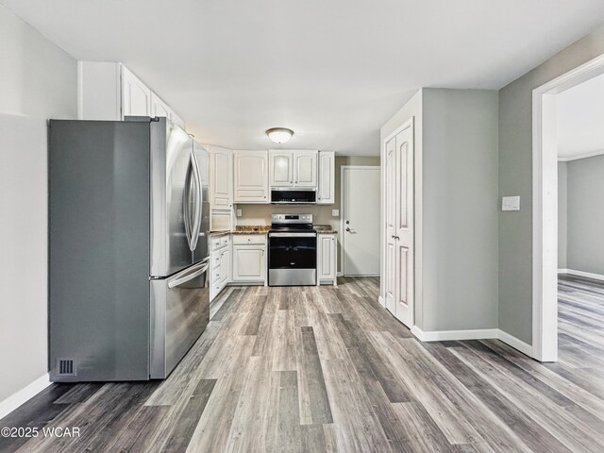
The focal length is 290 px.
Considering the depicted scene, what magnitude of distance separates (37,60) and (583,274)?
820 centimetres

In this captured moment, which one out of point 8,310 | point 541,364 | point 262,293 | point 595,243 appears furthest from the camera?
point 595,243

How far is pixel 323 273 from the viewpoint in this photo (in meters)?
4.80

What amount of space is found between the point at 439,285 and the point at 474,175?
107 centimetres

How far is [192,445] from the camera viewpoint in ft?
4.54

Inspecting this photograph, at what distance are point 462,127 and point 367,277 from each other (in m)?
3.35

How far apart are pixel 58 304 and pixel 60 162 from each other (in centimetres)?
92

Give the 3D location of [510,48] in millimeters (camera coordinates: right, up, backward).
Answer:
(1451, 1240, -2033)

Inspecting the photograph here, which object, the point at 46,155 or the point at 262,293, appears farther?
the point at 262,293

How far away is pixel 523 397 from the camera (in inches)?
69.8

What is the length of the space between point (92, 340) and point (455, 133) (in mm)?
3286

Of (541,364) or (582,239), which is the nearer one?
(541,364)

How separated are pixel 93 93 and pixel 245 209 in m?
3.26

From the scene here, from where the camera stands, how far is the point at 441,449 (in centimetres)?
135

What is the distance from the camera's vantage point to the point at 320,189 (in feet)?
16.6

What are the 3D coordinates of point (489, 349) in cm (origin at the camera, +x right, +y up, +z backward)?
(158, -104, -246)

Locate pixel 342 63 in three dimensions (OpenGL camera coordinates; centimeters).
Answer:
(30, 123, -221)

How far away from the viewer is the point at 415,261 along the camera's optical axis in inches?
109

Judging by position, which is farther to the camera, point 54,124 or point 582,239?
point 582,239

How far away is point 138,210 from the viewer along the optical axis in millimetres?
1931

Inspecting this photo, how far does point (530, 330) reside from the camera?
91.4 inches

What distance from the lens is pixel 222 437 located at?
1441 mm

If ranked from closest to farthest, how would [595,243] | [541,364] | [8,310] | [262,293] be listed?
[8,310], [541,364], [262,293], [595,243]
